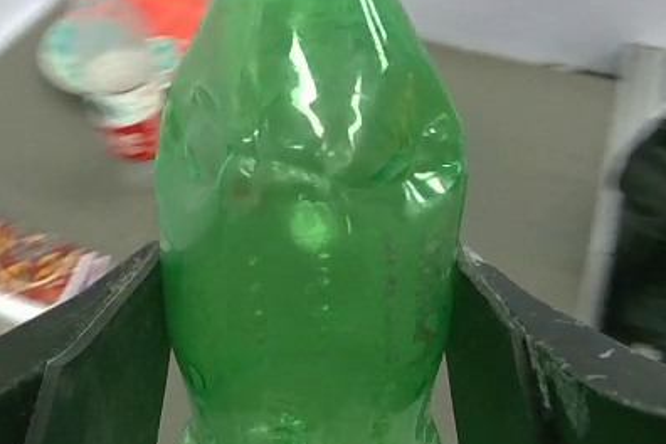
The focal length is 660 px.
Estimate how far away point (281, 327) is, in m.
0.114
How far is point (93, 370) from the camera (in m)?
0.093
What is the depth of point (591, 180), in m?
0.616
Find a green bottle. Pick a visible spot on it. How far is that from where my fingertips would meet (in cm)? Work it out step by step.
Where the fingertips would meet: pixel (307, 259), depth ≈ 14.9 cm
Green bottle: pixel (311, 163), depth ≈ 10.6 cm
Ahead = object depth − fingertip depth = 10.6 − 14.9 = -4.3 cm
Right of the fingertips ≈ 0.0 cm
Down from the fingertips ≈ -2.1 cm
Distance = √(ahead² + right² + down²) = √((-4.3)² + 0.0² + (-2.1)²) = 4.8 cm
